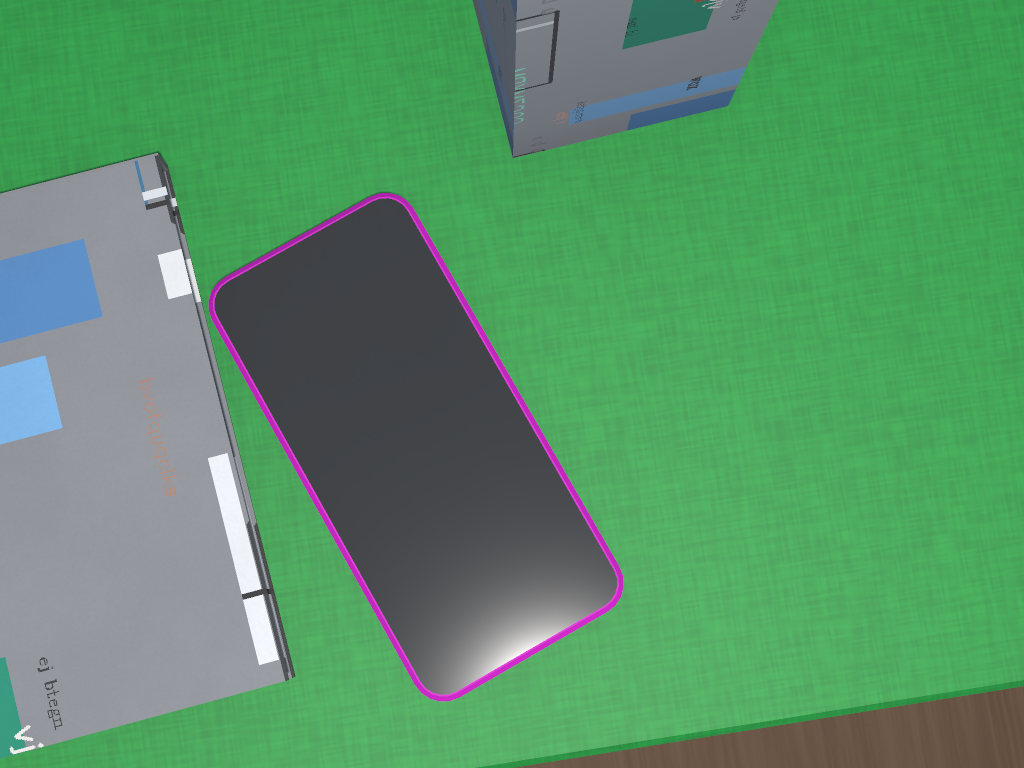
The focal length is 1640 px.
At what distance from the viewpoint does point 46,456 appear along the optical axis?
0.47 metres

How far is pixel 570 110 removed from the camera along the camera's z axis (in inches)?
18.27

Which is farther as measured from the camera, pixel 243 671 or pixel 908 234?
pixel 908 234

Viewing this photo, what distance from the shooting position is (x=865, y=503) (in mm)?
490

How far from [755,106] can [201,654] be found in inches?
9.20

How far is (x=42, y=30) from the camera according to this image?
0.51 metres

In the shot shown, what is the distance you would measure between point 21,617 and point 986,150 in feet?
1.05

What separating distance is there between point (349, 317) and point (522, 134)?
75mm

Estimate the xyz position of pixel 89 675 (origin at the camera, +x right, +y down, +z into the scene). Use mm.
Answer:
(-121, 83, 468)

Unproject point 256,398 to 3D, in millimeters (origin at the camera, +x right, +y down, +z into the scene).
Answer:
(-76, 4, 486)

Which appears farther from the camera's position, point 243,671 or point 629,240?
point 629,240

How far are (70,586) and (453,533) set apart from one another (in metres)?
0.11

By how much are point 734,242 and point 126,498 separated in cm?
19.7

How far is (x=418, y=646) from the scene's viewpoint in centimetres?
47.7

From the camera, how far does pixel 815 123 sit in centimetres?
50.4

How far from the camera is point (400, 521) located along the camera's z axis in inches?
18.93

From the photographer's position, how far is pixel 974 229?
50.0 cm

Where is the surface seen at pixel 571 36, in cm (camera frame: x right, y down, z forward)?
(1.4, -8.5, 39.8)

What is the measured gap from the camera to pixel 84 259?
0.48m

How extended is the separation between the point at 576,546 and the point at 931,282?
135mm
